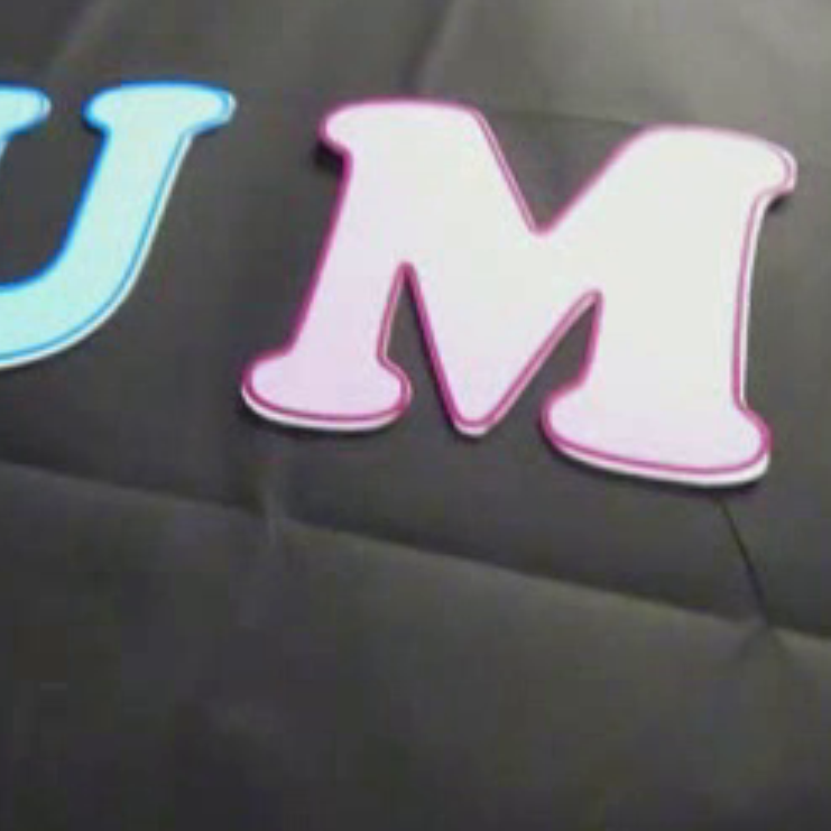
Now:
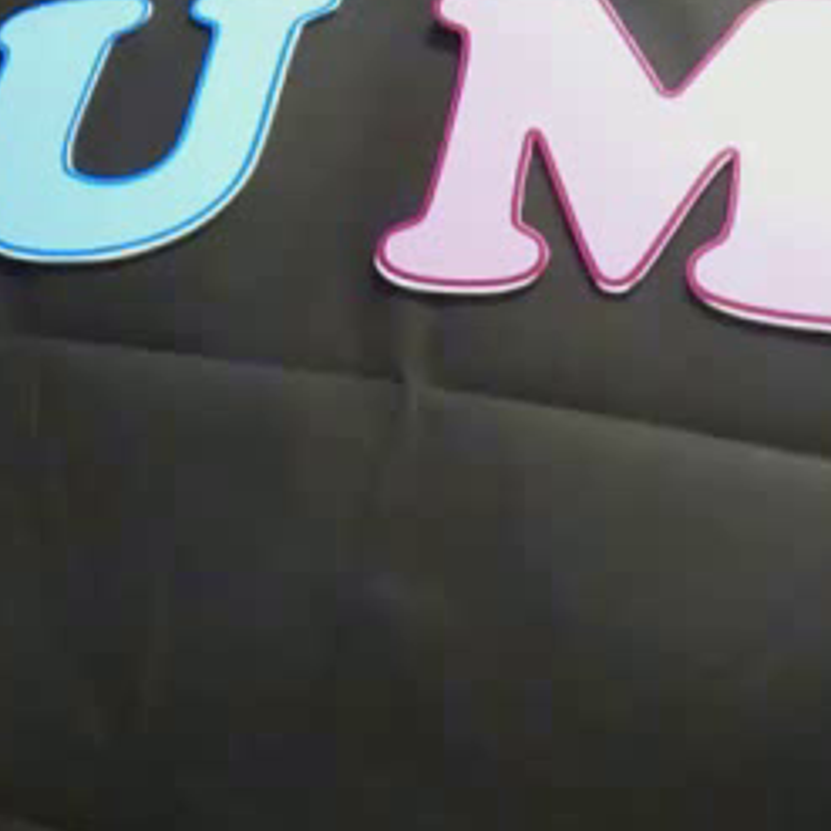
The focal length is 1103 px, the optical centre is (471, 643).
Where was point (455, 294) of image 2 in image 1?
[317, 428]
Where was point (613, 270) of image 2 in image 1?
[472, 411]
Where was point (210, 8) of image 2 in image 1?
[104, 110]
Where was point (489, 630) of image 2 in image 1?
[336, 759]
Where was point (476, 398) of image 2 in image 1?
[330, 533]
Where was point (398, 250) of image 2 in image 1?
[265, 380]
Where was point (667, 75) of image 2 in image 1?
[540, 210]
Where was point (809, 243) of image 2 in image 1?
[662, 390]
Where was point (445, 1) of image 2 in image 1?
[333, 120]
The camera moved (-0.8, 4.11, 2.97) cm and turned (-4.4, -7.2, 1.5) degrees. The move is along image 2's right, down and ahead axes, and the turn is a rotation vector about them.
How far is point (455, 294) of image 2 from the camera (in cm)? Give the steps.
In image 1: (317, 428)
Lens distortion: too large to triangulate
Estimated depth: about 71.8 cm
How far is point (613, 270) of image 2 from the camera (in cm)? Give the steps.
In image 1: (472, 411)
Lens distortion: too large to triangulate
Estimated depth: about 69.8 cm
